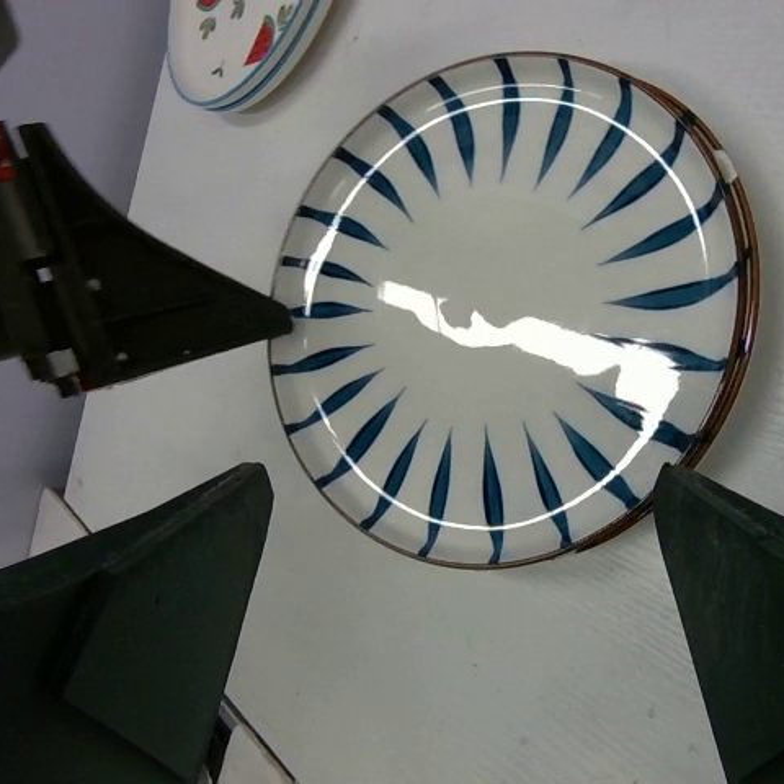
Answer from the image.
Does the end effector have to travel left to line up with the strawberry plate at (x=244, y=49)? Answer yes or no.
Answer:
yes
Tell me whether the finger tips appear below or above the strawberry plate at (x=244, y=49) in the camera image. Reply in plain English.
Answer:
The finger tips appear below the strawberry plate at (x=244, y=49) in the camera image.
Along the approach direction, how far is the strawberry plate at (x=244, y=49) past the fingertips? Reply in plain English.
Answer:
Around 0.382 meters forward.
